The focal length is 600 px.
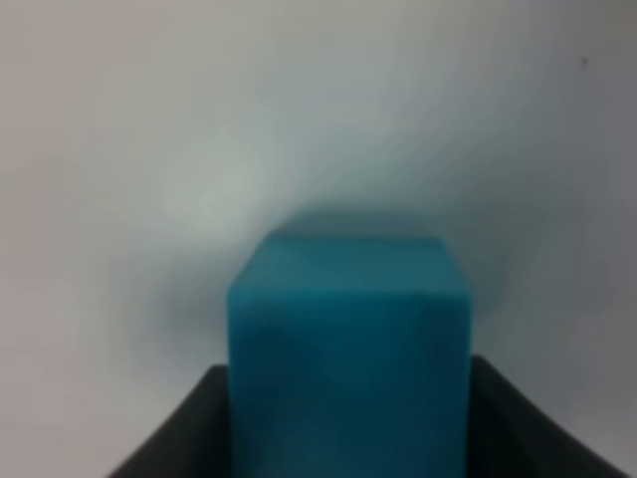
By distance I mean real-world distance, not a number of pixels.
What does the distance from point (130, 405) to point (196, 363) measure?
3.8cm

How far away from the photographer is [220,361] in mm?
140

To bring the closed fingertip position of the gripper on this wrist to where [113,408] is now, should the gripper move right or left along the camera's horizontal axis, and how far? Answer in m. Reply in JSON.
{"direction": "left", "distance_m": 0.036}

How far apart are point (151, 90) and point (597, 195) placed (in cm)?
9.6

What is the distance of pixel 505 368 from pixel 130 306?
8.6 cm

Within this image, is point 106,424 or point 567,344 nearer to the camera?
point 106,424

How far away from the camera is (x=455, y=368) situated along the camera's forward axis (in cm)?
9.9

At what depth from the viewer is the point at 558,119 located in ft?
0.410

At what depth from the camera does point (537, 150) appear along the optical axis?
0.127m

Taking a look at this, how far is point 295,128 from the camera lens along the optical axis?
0.128 m

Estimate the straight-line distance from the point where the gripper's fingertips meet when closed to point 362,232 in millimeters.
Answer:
35

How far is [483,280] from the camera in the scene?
134mm

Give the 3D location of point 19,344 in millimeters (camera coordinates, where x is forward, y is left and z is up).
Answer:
(142, 70, -24)

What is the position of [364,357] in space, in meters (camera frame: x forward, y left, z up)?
(0.098, -0.007, -0.019)

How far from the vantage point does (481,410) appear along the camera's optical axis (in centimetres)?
10.5

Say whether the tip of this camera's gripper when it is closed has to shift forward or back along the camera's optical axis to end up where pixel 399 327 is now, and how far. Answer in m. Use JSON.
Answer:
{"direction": "back", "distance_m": 0.023}

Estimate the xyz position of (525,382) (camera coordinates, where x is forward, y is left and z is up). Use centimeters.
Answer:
(13.8, -4.6, -3.2)

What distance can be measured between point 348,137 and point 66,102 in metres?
0.061

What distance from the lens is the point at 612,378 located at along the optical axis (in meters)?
0.135

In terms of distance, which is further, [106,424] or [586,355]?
[586,355]

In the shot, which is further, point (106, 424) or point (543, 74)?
point (543, 74)

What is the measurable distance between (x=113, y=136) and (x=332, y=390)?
7.3 cm

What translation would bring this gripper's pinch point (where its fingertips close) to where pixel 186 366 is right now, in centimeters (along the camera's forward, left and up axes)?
(2.1, 3.3, 0.0)

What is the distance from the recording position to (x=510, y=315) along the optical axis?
13.4 cm
